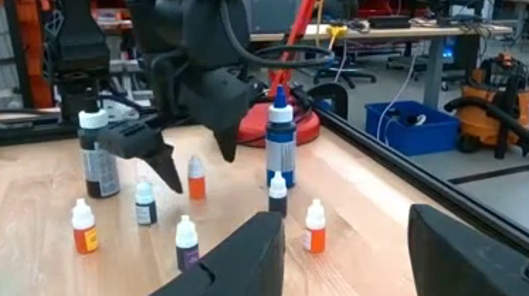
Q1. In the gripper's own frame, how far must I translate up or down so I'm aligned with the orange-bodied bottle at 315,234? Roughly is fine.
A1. Down 16 cm.

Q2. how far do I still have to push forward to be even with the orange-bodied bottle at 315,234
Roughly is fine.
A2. 26 cm.

